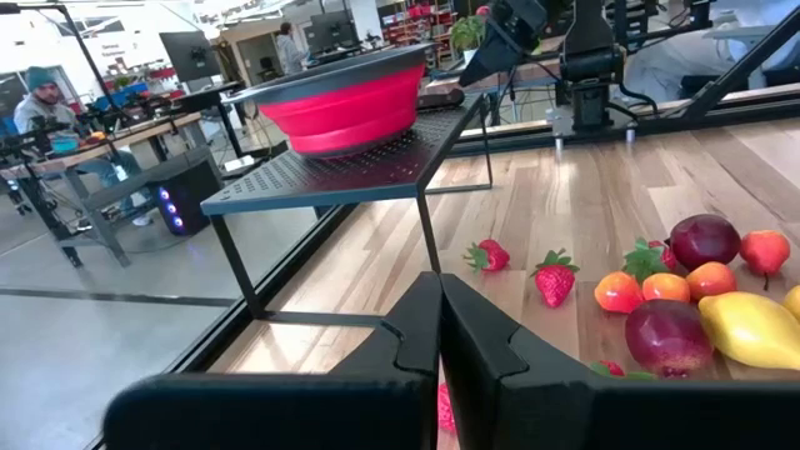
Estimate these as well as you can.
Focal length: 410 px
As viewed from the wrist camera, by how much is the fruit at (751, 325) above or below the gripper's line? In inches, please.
3.4 inches down.
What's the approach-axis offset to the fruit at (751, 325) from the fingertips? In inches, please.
Roughly 4.6 inches.
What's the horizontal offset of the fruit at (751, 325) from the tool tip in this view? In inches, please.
8.1 inches right.
